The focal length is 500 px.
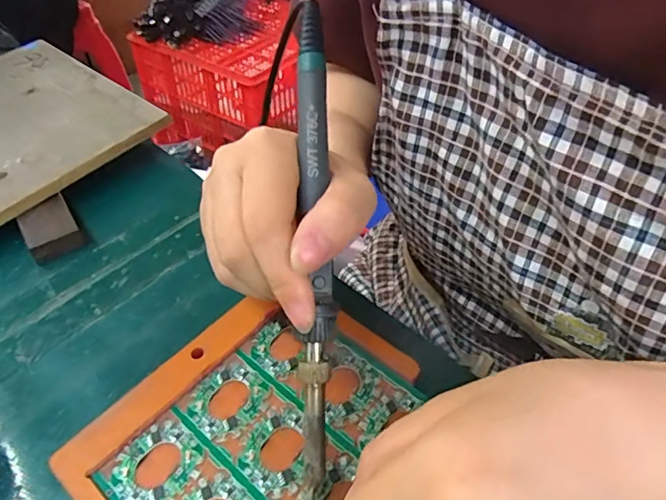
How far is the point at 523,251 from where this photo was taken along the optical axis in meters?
0.215

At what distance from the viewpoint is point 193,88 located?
130.0 centimetres

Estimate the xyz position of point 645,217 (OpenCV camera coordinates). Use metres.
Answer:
(0.103, -0.011, 0.170)

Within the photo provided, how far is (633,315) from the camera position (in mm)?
185

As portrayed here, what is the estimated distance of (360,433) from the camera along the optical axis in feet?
0.725

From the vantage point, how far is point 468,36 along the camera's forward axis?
199mm

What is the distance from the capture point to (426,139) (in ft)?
0.778

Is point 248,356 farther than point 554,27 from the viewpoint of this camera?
Yes

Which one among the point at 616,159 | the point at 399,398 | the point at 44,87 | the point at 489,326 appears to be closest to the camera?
the point at 616,159

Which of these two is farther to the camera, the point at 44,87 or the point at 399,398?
the point at 44,87

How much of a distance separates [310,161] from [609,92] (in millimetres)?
106

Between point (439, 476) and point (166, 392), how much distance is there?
0.460 ft

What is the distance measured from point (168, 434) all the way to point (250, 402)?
1.49 inches

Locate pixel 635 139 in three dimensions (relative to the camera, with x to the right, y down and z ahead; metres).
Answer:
(0.094, -0.034, 0.159)

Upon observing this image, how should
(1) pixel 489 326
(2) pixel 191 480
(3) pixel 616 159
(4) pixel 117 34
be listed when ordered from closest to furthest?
1. (3) pixel 616 159
2. (2) pixel 191 480
3. (1) pixel 489 326
4. (4) pixel 117 34

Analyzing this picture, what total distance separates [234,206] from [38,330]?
0.492ft

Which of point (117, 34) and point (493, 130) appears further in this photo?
point (117, 34)

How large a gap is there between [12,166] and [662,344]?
372 mm

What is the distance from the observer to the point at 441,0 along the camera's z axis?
0.204m

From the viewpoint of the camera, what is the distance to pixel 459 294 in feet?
0.970

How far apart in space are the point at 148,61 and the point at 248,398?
1300 millimetres

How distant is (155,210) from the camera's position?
0.333 meters

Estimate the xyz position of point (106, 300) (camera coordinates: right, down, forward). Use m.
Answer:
(-0.129, 0.029, 0.280)
